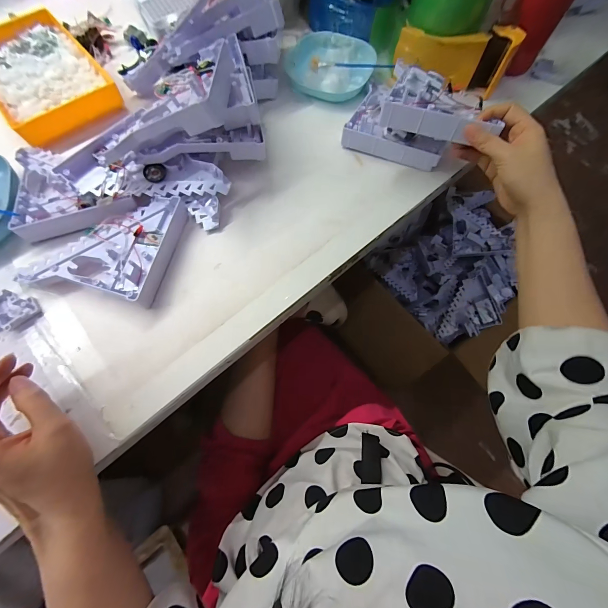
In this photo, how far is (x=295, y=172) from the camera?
15.99 inches

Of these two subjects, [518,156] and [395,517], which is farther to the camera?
[518,156]

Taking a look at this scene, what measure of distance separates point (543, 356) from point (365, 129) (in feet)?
1.156

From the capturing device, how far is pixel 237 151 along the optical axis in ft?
1.193

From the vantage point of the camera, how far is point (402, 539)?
0.760 ft

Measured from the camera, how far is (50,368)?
0.302 metres

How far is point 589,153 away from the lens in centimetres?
136.7

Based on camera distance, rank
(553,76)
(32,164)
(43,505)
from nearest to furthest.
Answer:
(43,505)
(32,164)
(553,76)

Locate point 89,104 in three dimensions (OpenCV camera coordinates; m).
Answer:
(-0.301, -0.280, 0.408)

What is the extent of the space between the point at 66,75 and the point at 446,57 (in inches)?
22.21

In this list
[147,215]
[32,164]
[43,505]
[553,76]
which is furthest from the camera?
[553,76]

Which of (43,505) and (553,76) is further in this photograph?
(553,76)

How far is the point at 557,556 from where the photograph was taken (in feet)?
0.526

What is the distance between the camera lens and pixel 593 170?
4.338ft

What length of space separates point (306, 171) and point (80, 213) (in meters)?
0.288

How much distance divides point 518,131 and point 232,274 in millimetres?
356

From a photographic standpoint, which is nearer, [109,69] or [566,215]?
[566,215]

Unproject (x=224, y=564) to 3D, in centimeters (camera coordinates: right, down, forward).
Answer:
(-9.4, 30.8, 34.4)

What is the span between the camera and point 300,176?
0.405 meters

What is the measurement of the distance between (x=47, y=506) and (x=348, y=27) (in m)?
0.699

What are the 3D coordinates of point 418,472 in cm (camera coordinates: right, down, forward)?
(15.6, 22.9, 39.6)

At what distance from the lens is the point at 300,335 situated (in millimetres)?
560

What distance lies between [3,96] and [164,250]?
1.213 ft
